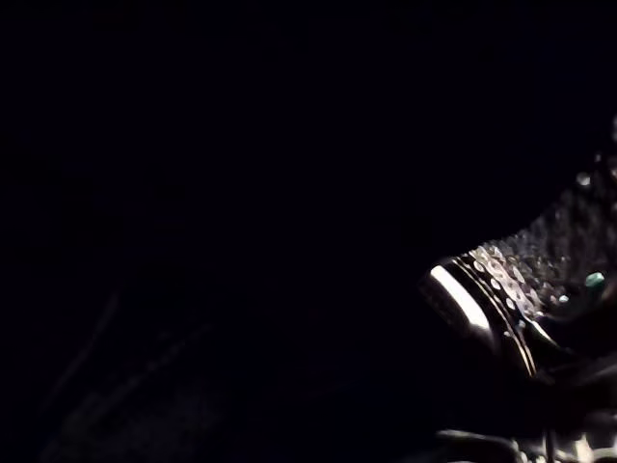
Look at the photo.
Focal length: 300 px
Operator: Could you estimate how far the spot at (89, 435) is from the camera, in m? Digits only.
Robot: 0.106
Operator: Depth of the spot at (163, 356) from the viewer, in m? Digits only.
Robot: 0.128
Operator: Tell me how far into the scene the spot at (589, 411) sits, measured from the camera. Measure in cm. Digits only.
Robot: 11.5
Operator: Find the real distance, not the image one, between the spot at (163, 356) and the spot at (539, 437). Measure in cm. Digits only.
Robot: 15.3
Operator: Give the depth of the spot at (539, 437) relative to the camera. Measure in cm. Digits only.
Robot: 11.4
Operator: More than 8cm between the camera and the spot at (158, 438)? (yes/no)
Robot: Yes.
